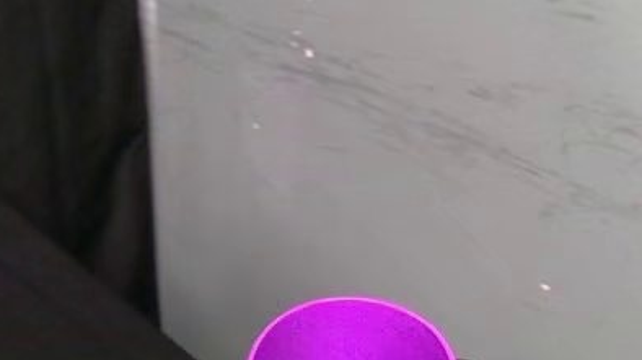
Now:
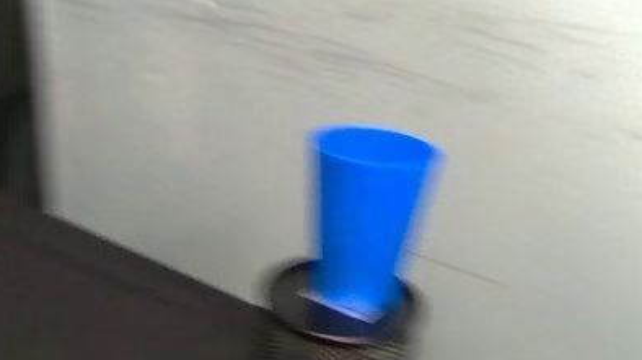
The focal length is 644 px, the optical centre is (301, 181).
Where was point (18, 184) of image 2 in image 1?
[120, 216]
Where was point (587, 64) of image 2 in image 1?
out of view
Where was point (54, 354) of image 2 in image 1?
out of view
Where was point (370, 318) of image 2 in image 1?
out of view
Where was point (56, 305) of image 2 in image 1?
out of view
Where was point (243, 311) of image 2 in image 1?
out of view
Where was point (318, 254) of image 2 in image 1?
out of view
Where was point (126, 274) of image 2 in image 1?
out of view
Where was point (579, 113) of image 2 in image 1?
out of view
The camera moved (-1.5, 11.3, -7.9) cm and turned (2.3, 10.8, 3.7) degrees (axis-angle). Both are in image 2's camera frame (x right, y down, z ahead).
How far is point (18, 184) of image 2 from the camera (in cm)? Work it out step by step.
In image 1: (120, 216)
Lens distortion: small
Corrected for the turn = (120, 216) rotated by (-2.3, -10.8, -3.7) degrees = (-17, 262)
Shift in y = 262 - 184 = 78 px
Pixels from centre = 262 - 181 = 81 px
Depth = (focal length * move down - pixels from centre * move ahead) / shift = (644 * 11.3 - 81 * (-7.9)) / 78 = (7277.2 - (-639.9)) / 78 = 7917.1 / 78 = 101.5 cm
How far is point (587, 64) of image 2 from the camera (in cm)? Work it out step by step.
In image 1: out of view, so can't triangulate
Estimated depth: about 56.3 cm
